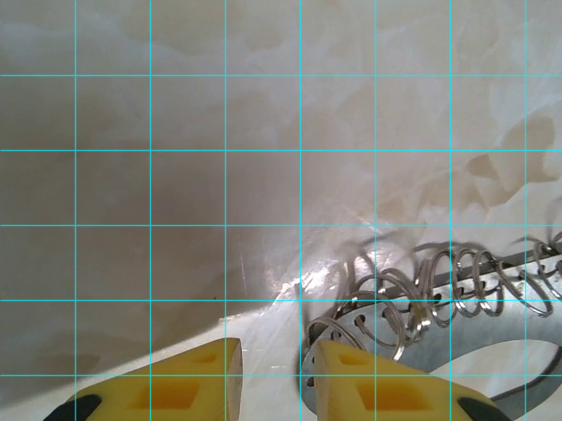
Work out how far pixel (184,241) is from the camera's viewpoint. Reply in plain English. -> Depth: 3.7 in.
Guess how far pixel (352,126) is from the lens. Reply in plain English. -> 4.1 in or so.
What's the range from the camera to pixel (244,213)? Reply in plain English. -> 3.9 in.
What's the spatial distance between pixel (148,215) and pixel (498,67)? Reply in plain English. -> Roughly 4.4 in.
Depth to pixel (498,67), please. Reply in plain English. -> Maybe 4.7 in.
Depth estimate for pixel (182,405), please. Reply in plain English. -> Estimated at 2.8 in.
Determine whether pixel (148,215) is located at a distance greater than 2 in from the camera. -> Yes.
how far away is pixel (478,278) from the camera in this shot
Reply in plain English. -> It's 5.3 in away.
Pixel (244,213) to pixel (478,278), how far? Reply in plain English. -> Best guess: 3.6 in.
